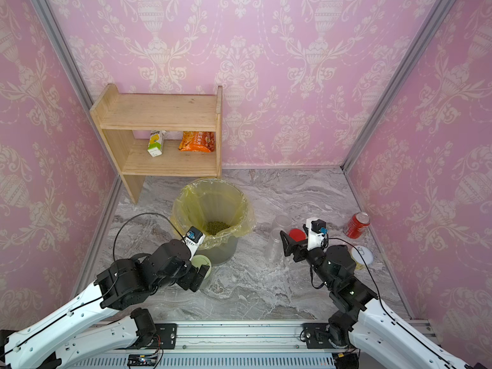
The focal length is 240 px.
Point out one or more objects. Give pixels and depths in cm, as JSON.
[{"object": "pile of green mung beans", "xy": [214, 227], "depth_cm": 98.6}, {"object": "red soda can", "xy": [359, 222], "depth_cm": 90.1}, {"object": "green white carton box", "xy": [155, 148], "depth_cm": 94.5}, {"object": "orange snack bag", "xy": [191, 141], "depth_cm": 96.6}, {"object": "aluminium base rail", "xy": [238, 346], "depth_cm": 74.4}, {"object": "wooden two-tier shelf", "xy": [147, 135], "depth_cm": 99.0}]
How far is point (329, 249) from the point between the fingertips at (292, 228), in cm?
18.9
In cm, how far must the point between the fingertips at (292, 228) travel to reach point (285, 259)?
19.3
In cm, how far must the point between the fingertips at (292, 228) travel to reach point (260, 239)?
21.3
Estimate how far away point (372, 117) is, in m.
1.016
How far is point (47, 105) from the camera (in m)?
0.762
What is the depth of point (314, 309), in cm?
80.5
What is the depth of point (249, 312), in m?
0.802
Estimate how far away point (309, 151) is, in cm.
119.1
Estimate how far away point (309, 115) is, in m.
1.033
